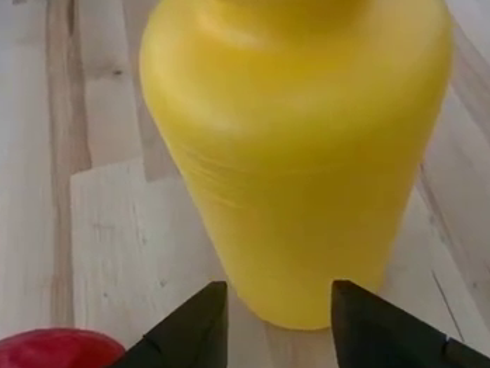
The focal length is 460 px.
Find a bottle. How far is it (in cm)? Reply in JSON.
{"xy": [298, 47], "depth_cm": 8.8}
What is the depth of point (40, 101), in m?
0.30
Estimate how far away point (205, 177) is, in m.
0.11
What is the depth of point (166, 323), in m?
0.08
